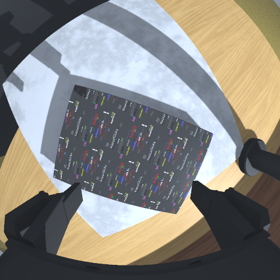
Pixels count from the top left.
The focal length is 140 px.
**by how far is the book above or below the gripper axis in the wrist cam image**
The gripper's vertical error to the book, expressed in its own frame, is 2.0cm up.

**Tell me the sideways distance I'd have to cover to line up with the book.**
The side offset from the fingertips to the book works out to 1.0cm to the left.

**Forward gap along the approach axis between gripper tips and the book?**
The fingertips would draw level with the book after a forward move of 9.3cm.

